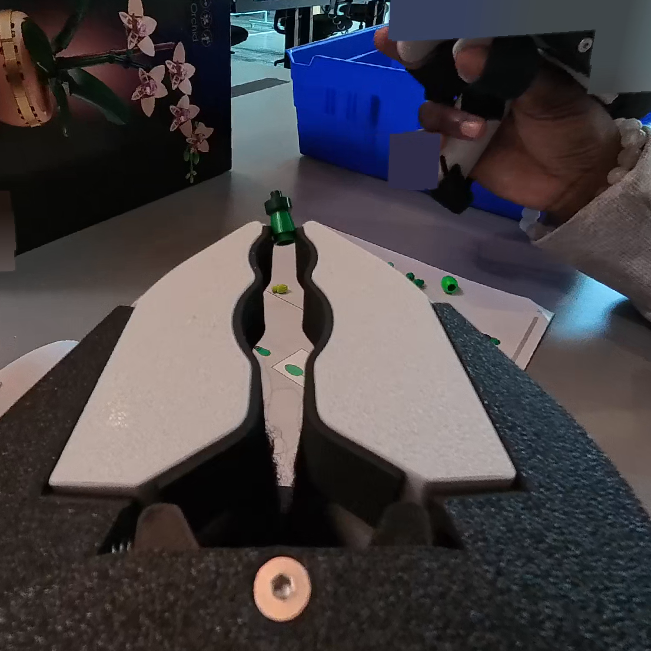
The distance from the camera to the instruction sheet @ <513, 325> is 11.1 in.
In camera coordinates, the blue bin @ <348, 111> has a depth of 16.0 in.
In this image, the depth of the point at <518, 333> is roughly 10.9 in.
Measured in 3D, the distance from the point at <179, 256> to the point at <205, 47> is 6.8 in.
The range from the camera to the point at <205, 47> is 13.2 in.
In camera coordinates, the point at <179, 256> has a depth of 12.0 in.
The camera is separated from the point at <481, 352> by 3.5 in.
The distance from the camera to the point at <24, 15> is 8.8 in.
